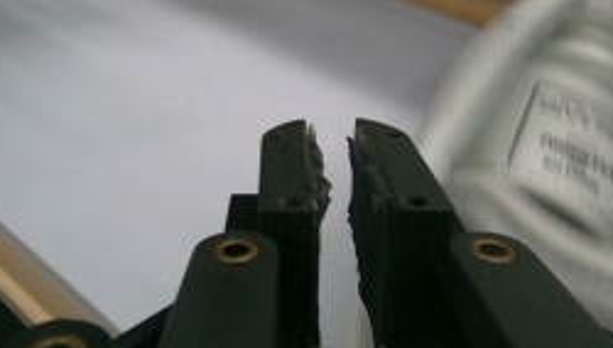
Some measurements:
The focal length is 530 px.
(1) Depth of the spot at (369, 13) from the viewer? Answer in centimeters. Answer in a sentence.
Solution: Looking through the camera, the spot at (369, 13) is about 35.8 cm away.
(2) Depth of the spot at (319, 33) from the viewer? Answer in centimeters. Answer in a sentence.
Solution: Looking through the camera, the spot at (319, 33) is about 33.6 cm away.
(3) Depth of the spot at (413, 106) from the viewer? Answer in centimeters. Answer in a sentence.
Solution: Looking through the camera, the spot at (413, 106) is about 28.6 cm away.
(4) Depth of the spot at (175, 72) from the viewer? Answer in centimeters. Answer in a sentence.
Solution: Looking through the camera, the spot at (175, 72) is about 29.3 cm away.
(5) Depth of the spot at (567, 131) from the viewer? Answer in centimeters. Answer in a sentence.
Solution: Looking through the camera, the spot at (567, 131) is about 16.0 cm away.
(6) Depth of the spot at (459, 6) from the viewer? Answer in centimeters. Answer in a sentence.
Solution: Looking through the camera, the spot at (459, 6) is about 35.4 cm away.
